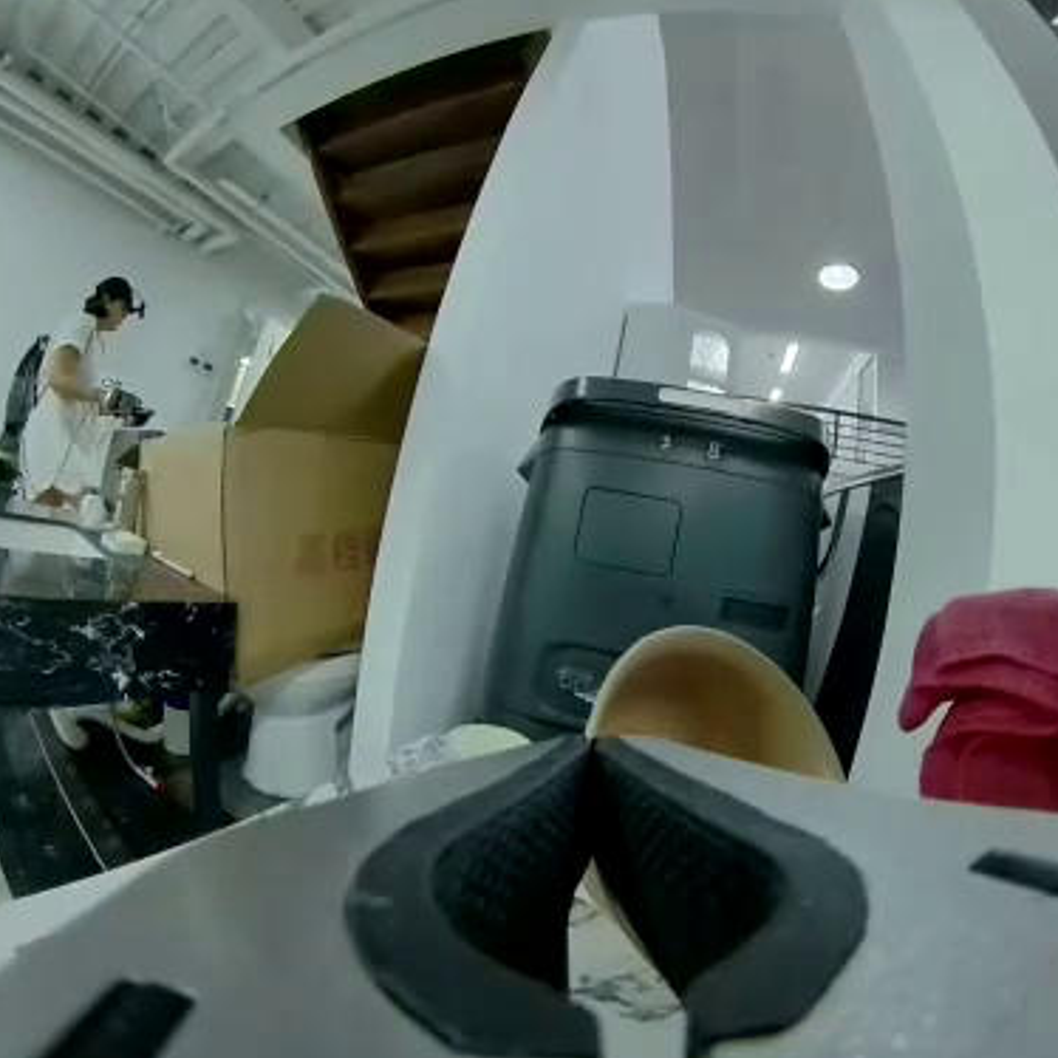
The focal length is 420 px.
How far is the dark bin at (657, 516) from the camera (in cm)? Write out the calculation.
Real size ≈ 51.4 cm
Edges: (514, 550), (812, 582)
Size in pixels = √((812 − 514)² + (582 − 550)²) = 300 px
Depth = focal length × real size / size in pixels = 420 × 51.4 / 300 = 72.0 cm
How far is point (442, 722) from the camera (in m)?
0.872
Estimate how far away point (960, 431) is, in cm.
40.3
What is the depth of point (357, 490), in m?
0.858
